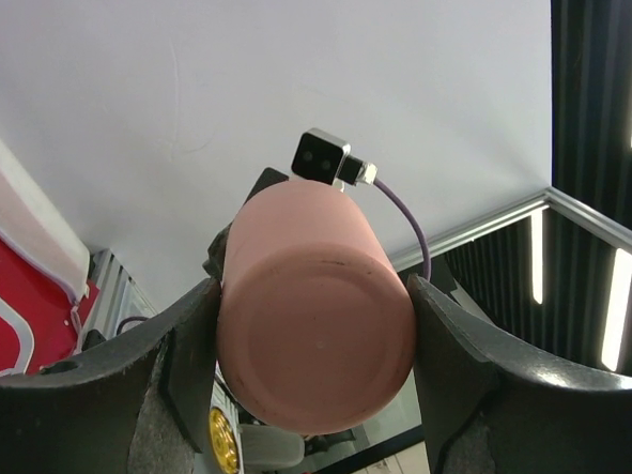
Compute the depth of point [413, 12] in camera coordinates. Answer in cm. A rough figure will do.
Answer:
About 69 centimetres.
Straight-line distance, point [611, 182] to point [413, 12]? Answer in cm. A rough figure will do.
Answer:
About 212 centimetres.
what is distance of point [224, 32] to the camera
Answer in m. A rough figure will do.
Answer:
About 0.64 metres.
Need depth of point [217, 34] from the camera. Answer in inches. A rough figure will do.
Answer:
About 25 inches.
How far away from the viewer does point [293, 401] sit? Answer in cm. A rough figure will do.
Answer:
About 12 centimetres.
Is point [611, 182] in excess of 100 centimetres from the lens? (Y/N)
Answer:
Y.
